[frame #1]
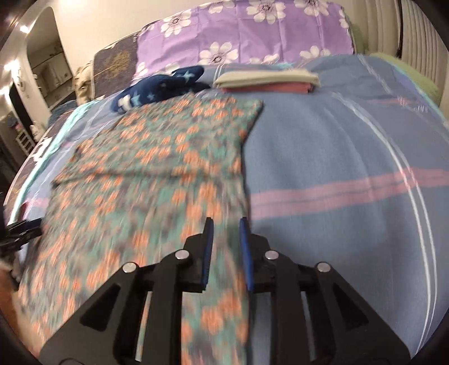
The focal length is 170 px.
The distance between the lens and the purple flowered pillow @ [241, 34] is 29 inches.
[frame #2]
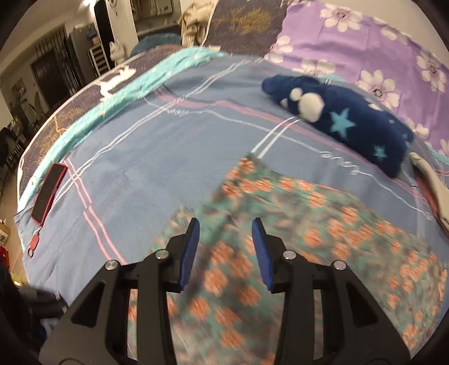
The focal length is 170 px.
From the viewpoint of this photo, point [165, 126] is 13 inches away.
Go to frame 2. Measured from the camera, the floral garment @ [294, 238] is 6 inches away.
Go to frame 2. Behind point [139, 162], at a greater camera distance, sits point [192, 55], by 11 inches.
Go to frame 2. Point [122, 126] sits 14 inches from the camera.
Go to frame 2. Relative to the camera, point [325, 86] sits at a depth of 12 inches.
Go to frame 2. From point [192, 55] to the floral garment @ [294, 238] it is 27 inches.
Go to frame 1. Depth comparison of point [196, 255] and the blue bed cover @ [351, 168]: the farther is the blue bed cover @ [351, 168].
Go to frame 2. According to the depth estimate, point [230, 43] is 32 inches from the camera.
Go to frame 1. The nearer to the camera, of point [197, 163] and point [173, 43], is point [197, 163].
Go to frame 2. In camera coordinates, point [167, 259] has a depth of 3 inches.
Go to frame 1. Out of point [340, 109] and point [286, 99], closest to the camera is point [340, 109].
